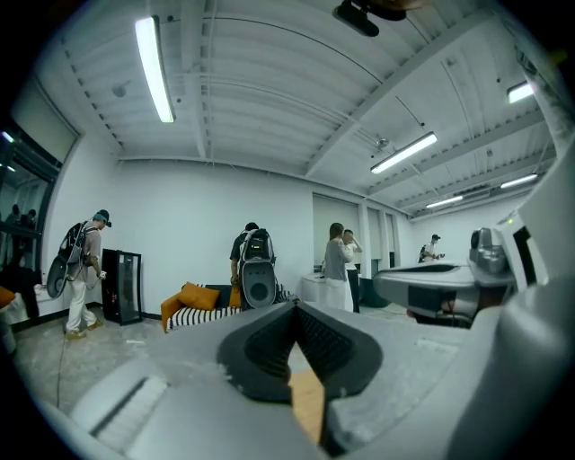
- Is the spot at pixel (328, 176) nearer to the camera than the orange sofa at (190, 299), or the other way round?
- Should be the orange sofa at (190, 299).
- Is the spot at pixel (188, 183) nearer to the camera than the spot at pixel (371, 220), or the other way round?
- Should be the spot at pixel (188, 183).
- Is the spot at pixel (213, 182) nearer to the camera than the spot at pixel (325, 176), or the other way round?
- Should be the spot at pixel (213, 182).
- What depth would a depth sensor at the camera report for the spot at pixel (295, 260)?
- It's roughly 2.47 meters from the lens.
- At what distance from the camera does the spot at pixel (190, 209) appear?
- 1.90 meters or so.
